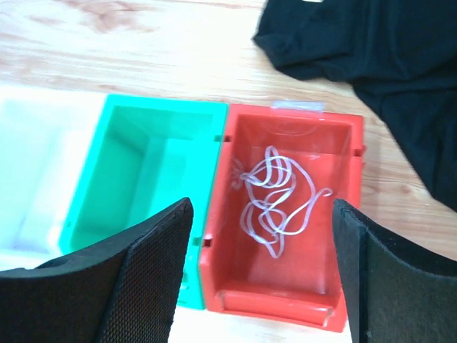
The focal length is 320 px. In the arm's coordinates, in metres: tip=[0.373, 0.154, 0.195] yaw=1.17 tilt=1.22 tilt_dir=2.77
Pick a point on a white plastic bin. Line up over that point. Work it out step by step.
White plastic bin: pixel (28, 141)
Where the gripper would land: (285, 246)
Offset right in the picture ≈ -0.278 m
Offset up in the picture ≈ 0.110 m
Picture right, in the arm's axes = (cos(yaw), sin(yaw)) = (cos(1.17), sin(1.17)) = (0.390, 0.921)
Picture up, in the arm's axes = (-sin(yaw), cos(yaw)) = (-0.921, 0.390)
Move = offset right × picture right + offset up × picture up = -0.278 × (0.390, 0.921) + 0.110 × (-0.921, 0.390) = (-0.210, -0.213) m
Target = tip + move = (0.373, 0.154) + (-0.210, -0.213) = (0.163, -0.059) m
Length of the move = √((-0.210)² + (-0.213)²) = 0.299 m
Already lined up (within 0.02 m)? 0.299 ≥ 0.02, so no
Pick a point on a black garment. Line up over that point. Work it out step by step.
Black garment: pixel (445, 82)
Where the gripper would land: (285, 246)
Offset right in the picture ≈ 0.173 m
Offset up in the picture ≈ 0.163 m
Picture right, in the arm's axes = (cos(yaw), sin(yaw)) = (cos(1.17), sin(1.17)) = (0.390, 0.921)
Picture up, in the arm's axes = (-sin(yaw), cos(yaw)) = (-0.921, 0.390)
Move = offset right × picture right + offset up × picture up = 0.173 × (0.390, 0.921) + 0.163 × (-0.921, 0.390) = (-0.083, 0.223) m
Target = tip + move = (0.373, 0.154) + (-0.083, 0.223) = (0.290, 0.377) m
Length of the move = √((-0.083)² + 0.223²) = 0.238 m
Already lined up (within 0.02 m)? 0.238 ≥ 0.02, so no
